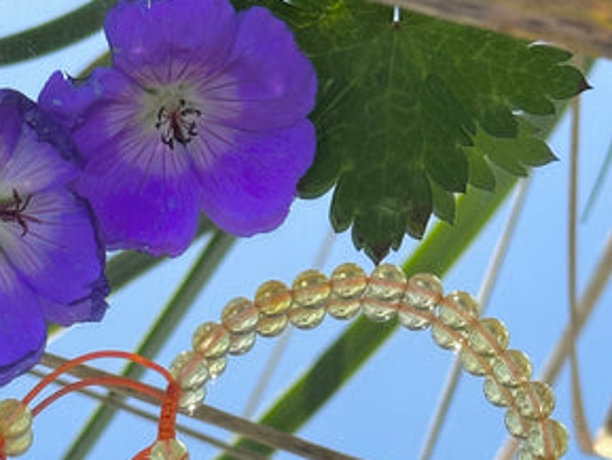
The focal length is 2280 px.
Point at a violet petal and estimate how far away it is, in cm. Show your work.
Pixel: (259, 179)
Endpoints: (214, 223), (312, 126)
Size in pixels = sqrt((312 - 214)^2 + (223 - 126)^2) = 138 px
Real size ≈ 2.3 cm
Distance from the camera = focal length * real size / size in pixels = 2280 * 2.3 / 138 = 38.0 cm
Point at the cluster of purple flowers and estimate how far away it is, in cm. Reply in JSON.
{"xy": [79, 187], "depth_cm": 38.1}
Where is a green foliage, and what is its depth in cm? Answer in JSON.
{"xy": [414, 83], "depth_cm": 38.0}
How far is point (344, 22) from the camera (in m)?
0.382
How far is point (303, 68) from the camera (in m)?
0.373
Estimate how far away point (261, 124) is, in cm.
38.1
